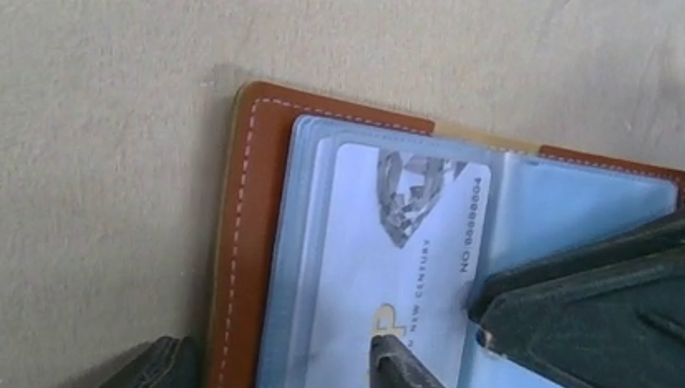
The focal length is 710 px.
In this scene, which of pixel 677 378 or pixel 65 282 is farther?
pixel 677 378

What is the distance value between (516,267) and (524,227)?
1.4 cm

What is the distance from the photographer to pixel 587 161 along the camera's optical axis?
0.232 meters

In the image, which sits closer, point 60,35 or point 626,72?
point 60,35

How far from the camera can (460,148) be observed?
17.6 centimetres

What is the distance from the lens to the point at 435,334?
0.596ft

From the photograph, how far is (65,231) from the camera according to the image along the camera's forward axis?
13.3cm

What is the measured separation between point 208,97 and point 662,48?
0.178 m

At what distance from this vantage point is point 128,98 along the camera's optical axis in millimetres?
138

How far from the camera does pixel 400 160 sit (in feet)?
0.540

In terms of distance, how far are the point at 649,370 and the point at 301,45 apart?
0.358 feet

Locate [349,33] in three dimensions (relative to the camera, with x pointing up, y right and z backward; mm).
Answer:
(37, 1, -170)

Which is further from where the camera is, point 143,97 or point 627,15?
point 627,15

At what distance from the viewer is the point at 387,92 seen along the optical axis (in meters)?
0.179

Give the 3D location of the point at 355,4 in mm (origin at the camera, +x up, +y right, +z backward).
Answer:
(44, 3, -170)

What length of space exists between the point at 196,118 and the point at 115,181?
2.1cm

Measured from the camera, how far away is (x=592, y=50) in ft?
0.754

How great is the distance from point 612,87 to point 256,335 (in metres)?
0.152

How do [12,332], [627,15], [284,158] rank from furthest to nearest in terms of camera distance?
[627,15] > [284,158] > [12,332]

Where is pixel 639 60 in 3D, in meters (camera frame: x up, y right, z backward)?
(0.045, 0.100, -0.247)

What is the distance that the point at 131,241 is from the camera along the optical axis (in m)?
0.141

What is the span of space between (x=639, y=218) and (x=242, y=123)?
0.136m

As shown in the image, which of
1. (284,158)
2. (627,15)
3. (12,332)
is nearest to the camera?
(12,332)
